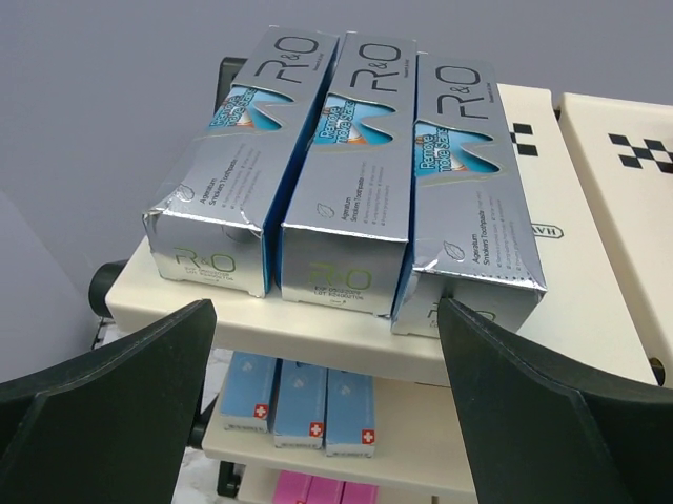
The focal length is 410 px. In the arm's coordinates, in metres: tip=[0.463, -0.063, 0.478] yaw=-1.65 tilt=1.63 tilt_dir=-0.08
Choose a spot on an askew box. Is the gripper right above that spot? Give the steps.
Askew box: pixel (347, 221)
Spot straight below the gripper: (319, 339)
Error right in the image ≈ 0.008 m
Error up in the image ≈ 0.027 m
Image right, in the arm's axes = (cos(yaw), sin(yaw)) = (cos(-1.65), sin(-1.65)) = (-0.079, -0.997)
Image up, in the arm's axes = (-sin(yaw), cos(yaw)) = (0.997, -0.079)
Move = error right × image right + error up × image up = 0.008 × (-0.079, -0.997) + 0.027 × (0.997, -0.079) = (0.026, -0.010) m
Goal = tip + move = (0.463, -0.063) + (0.026, -0.010) = (0.489, -0.073) m
Distance to move = √(0.026² + (-0.010)²) = 0.028 m
Lined up (within 0.02 m)? 0.028 ≥ 0.02, so no
